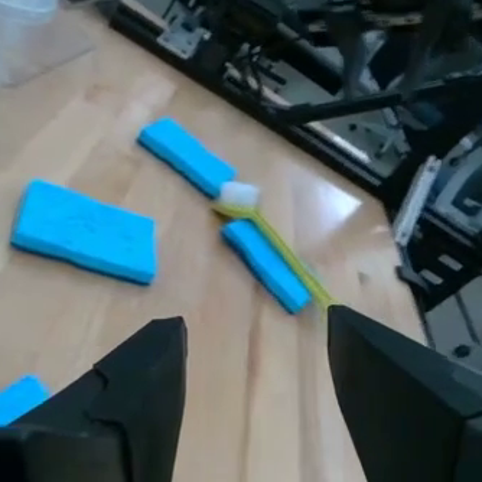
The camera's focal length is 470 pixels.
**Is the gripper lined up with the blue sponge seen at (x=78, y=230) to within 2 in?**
no

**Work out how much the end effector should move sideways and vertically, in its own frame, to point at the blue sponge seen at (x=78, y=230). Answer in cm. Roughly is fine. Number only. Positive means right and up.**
[-11, -5]

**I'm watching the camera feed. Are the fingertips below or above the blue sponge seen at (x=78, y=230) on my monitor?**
below

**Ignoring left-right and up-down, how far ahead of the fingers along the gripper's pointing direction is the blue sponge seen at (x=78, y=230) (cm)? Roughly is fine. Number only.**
23

